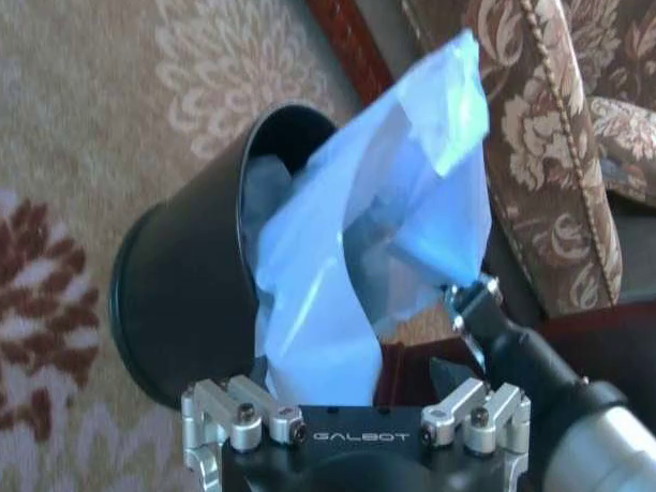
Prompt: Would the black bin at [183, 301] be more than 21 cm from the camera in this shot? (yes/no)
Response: yes

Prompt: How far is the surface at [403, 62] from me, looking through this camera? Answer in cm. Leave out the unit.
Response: 75.0

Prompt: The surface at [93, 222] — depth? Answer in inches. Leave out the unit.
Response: 16.7

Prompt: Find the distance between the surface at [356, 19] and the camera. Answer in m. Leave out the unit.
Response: 0.720

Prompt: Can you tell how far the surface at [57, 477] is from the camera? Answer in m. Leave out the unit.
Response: 0.352

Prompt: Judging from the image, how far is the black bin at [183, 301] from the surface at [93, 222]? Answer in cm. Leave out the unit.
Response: 18.2

